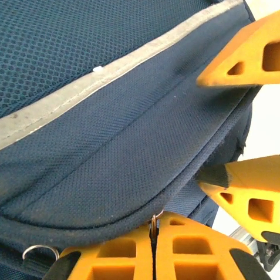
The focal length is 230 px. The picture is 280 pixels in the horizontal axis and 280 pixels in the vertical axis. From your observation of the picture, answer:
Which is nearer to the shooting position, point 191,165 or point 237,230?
point 191,165

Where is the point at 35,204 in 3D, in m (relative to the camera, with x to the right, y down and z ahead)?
(-0.031, 0.019, 0.070)

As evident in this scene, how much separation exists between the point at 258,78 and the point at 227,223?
0.956 feet

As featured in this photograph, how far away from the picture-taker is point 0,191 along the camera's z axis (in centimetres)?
7.1

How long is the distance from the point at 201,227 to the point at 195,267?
0.060 feet

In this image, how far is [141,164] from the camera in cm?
8.1

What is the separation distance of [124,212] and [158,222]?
1.9 cm

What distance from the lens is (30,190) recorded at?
0.248 ft

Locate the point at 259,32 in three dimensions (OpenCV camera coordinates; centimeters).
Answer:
(4.1, -3.7, 7.6)

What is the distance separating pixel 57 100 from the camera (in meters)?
0.090

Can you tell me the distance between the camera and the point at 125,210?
0.222ft

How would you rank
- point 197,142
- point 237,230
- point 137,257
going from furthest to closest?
point 237,230 → point 197,142 → point 137,257

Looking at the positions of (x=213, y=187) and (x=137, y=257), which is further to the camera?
(x=213, y=187)

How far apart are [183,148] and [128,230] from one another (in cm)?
3.4

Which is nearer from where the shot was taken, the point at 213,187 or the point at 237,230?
the point at 213,187

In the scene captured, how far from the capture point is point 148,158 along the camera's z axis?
0.083m

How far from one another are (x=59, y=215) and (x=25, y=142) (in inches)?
1.17

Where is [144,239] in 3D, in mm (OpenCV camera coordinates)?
(1, 30, 70)

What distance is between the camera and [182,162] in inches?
3.10

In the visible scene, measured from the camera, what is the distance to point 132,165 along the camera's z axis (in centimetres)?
8.1

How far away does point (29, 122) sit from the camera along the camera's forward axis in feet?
0.273

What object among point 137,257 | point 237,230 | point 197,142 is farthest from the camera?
point 237,230

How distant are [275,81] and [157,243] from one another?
0.067m
